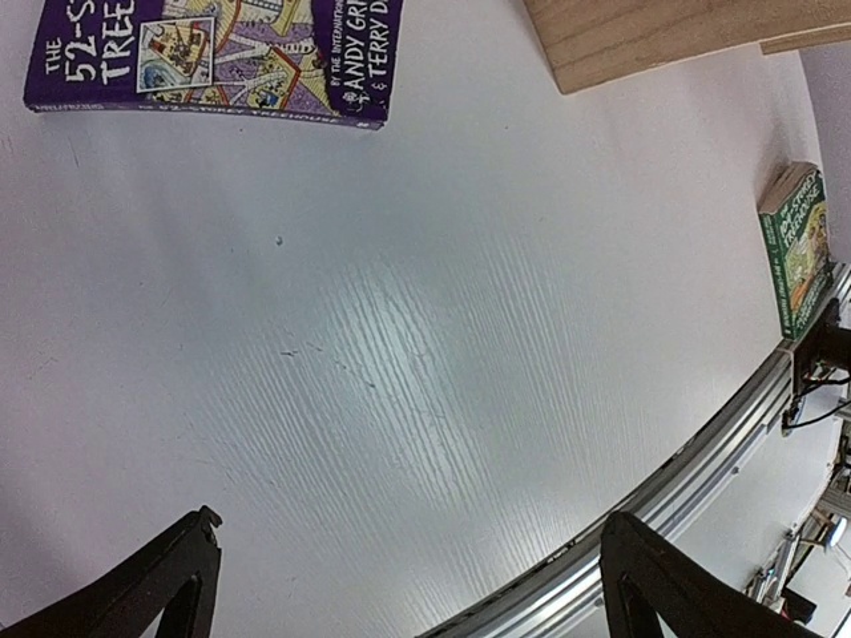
<question>Work out how far the gripper fingertips are from the purple book. Give it in millimeters.</question>
<answer>217 mm</answer>
